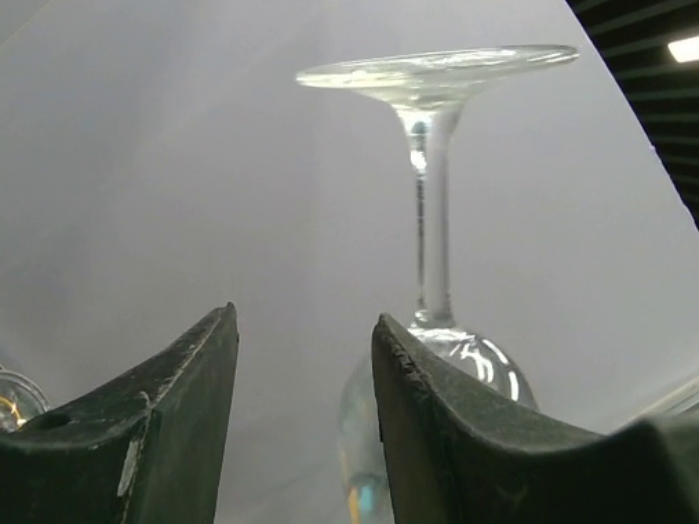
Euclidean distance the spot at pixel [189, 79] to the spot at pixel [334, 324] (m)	0.41
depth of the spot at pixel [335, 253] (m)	0.78
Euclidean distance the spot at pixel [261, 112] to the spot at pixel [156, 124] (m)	0.15
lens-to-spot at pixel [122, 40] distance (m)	0.71
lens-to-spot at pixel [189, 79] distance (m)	0.72
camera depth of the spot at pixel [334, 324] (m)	0.82
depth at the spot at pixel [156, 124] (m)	0.74
